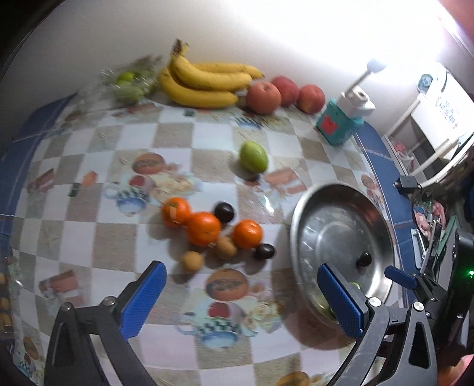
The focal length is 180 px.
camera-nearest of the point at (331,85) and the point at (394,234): the point at (394,234)
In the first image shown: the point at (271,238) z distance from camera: 0.241 m
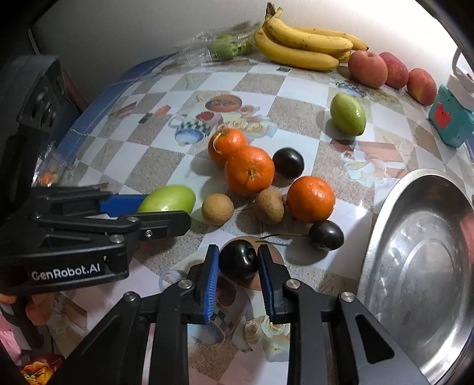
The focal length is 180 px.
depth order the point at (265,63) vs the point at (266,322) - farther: the point at (265,63)
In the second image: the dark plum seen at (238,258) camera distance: 0.115 m
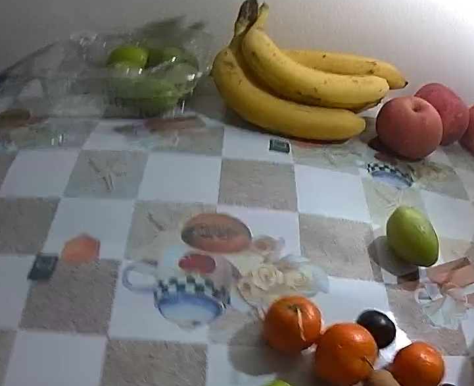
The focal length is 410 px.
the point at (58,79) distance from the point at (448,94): 0.460 m
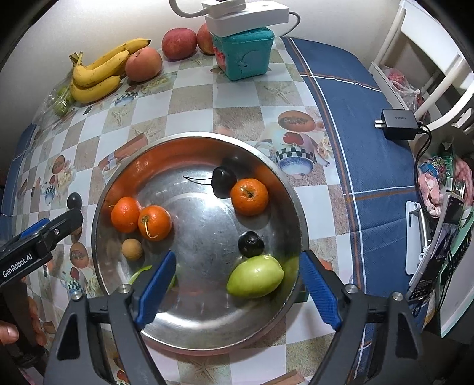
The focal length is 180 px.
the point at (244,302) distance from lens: 0.173 m
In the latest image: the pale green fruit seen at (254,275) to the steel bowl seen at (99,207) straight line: 0.188 m
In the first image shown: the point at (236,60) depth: 0.337 m
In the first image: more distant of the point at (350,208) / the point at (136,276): the point at (350,208)
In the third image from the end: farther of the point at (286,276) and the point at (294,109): the point at (294,109)
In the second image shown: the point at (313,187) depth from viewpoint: 0.119 m
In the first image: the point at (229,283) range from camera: 0.205 m
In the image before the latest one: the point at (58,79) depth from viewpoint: 0.428 m
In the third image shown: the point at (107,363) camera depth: 0.227 m
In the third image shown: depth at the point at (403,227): 0.304 m
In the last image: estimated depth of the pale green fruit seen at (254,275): 0.149 m
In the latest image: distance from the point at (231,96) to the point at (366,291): 0.329 m
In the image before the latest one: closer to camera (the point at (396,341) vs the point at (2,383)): the point at (2,383)
